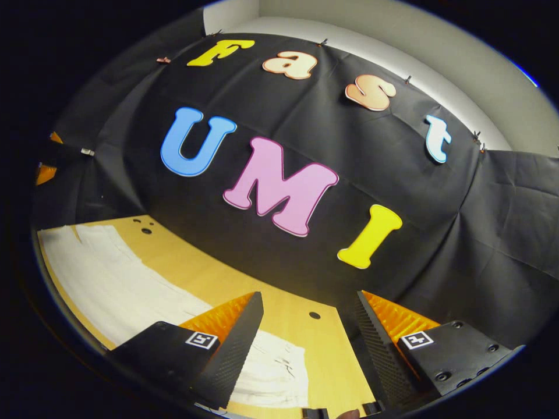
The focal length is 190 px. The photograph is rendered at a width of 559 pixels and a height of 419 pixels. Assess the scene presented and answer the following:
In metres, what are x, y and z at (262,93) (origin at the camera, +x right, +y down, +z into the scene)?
(-0.084, -0.484, 0.563)

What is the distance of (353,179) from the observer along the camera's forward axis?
57.6 cm

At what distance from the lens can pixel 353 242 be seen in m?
0.611

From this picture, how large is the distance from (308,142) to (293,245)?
1.324 ft

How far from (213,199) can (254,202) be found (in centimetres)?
15.3

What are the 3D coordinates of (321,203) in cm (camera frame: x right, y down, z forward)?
(13.6, -2.3, 60.1)

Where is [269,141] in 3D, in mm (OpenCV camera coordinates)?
(-40, -257, 584)

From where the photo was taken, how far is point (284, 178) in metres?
0.600

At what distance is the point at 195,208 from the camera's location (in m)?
0.650

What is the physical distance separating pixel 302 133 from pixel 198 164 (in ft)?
1.261

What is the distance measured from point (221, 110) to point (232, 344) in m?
0.742

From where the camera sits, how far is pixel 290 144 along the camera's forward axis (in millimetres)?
581

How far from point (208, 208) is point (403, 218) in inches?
28.29

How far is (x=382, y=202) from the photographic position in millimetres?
576

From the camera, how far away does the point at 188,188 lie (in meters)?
0.639

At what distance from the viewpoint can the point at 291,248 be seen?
63.6 cm

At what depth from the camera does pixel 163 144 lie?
619 millimetres

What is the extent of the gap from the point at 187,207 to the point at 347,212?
588 millimetres
